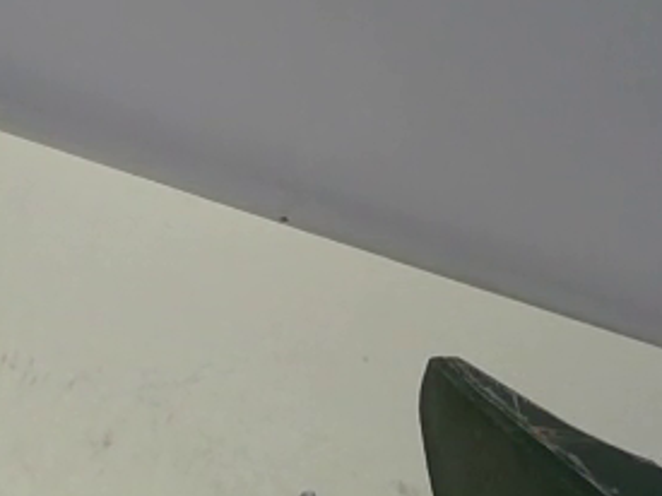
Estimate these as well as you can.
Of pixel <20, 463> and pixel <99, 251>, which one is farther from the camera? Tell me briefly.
Pixel <99, 251>.

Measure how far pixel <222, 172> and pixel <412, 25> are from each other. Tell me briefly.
195 mm or so.

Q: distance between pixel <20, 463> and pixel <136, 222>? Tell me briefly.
Close to 253 mm.

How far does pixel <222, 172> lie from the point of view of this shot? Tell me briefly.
Approximately 792 mm.

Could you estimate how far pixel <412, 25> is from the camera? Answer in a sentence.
It's roughly 723 mm from the lens.

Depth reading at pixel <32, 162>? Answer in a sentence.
I'd estimate 693 mm.

